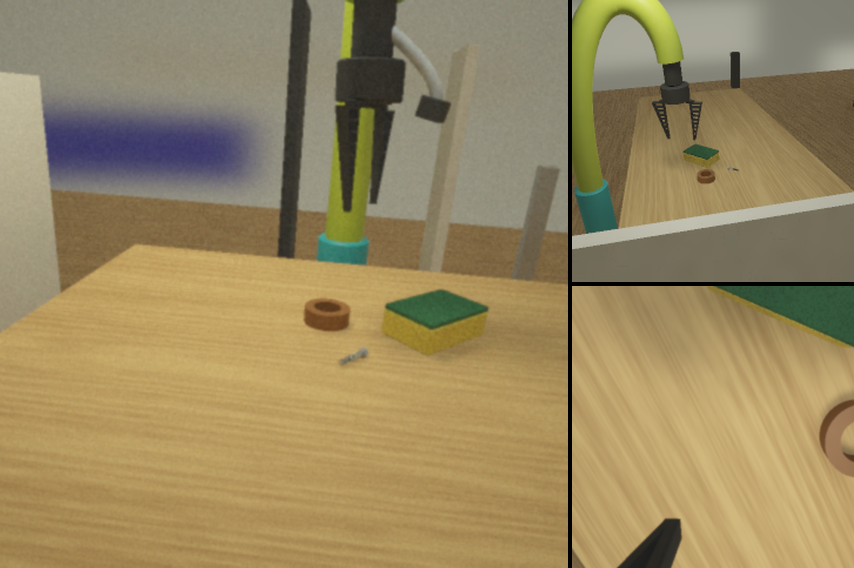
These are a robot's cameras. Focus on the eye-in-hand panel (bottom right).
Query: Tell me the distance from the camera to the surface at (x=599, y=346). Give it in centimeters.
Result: 23.2 cm
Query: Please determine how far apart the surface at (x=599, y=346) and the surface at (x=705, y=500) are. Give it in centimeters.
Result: 13.5 cm
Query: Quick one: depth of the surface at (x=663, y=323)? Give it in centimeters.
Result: 22.3 cm
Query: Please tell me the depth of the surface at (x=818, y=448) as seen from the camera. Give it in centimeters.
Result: 23.1 cm
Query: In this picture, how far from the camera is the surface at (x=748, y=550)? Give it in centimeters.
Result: 25.7 cm
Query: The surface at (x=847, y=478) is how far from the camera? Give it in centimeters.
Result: 23.3 cm
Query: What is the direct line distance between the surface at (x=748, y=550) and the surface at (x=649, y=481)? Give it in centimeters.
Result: 9.6 cm
